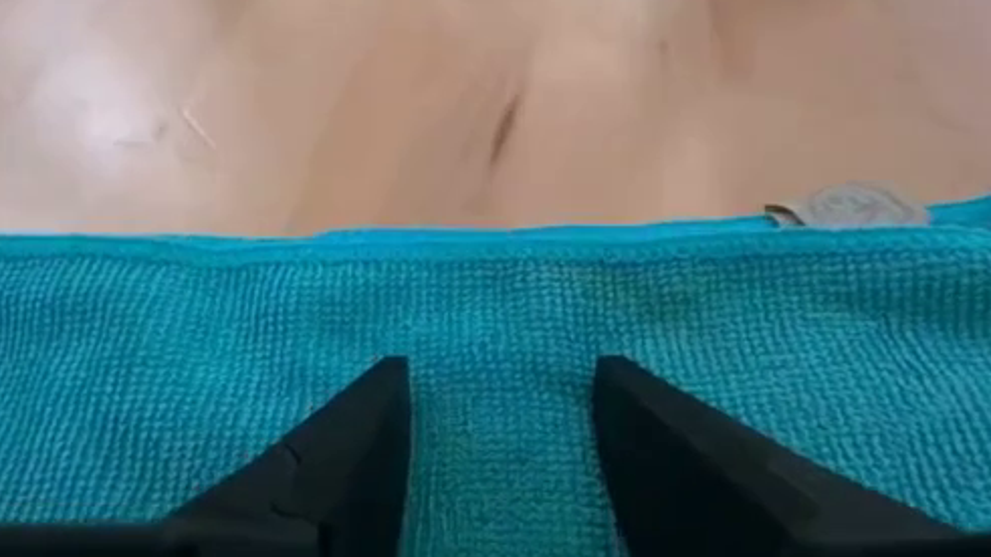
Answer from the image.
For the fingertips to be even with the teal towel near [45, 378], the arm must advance 0.9 cm.
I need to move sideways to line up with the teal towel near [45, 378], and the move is 8.3 cm to the left.
